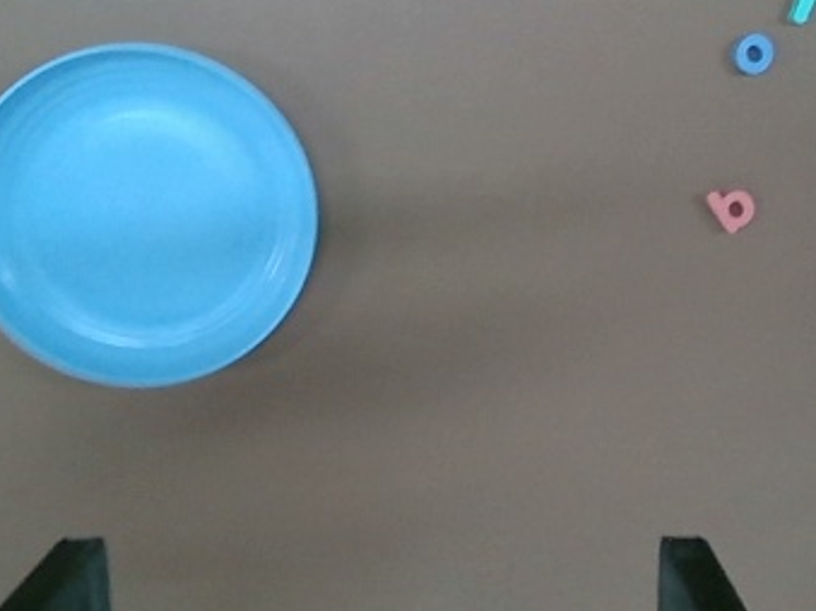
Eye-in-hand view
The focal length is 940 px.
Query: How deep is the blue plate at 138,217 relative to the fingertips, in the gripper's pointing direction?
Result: About 0.383 meters, forward only.
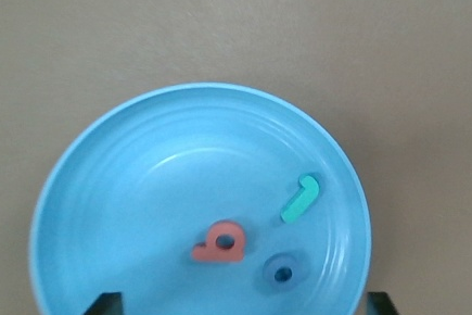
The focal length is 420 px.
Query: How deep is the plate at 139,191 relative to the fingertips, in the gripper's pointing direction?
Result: About 0.095 meters, forward only.
